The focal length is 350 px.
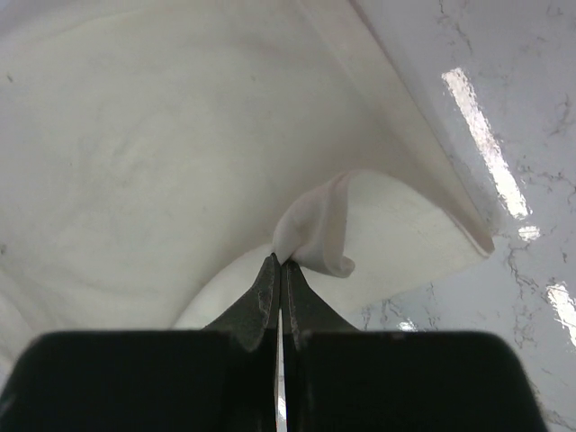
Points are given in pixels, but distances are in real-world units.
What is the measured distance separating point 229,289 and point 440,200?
0.178 metres

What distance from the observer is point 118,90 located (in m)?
0.242

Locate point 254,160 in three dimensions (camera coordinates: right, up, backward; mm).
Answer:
(-21, 37, -235)

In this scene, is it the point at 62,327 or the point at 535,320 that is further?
the point at 62,327

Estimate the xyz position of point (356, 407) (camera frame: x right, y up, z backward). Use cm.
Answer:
(0.6, -1.6, -3.0)

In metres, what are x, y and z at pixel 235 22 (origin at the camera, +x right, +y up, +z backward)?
(-0.029, 0.110, -0.198)

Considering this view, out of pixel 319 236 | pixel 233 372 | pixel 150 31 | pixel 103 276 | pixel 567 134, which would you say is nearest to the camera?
pixel 233 372

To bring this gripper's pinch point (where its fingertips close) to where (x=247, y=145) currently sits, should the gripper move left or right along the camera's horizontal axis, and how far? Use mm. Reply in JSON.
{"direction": "left", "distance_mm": 24}

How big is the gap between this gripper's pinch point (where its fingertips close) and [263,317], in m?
0.065

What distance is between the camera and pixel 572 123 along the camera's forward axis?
0.561 ft

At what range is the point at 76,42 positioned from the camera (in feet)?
0.769

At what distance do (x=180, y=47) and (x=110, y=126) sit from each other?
87 millimetres

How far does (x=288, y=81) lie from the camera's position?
0.204 meters

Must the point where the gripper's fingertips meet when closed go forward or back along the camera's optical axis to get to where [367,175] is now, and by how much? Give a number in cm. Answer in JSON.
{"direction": "forward", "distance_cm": 6.0}

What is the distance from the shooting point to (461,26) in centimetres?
16.7

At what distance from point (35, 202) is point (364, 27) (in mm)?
323

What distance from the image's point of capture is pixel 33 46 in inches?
9.68

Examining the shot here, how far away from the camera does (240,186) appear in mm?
248

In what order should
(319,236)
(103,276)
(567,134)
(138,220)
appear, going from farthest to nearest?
(103,276)
(138,220)
(567,134)
(319,236)

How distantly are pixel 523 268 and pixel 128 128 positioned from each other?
0.280m

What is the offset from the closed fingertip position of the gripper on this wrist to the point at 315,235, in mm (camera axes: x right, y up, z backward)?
(15, 13, -4)

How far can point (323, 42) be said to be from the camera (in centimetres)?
18.9

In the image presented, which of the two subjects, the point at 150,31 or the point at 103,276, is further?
the point at 103,276

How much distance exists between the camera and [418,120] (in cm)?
19.2

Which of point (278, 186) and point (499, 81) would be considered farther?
point (278, 186)

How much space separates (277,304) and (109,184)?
0.800 feet

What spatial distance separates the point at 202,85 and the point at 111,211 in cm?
14.8
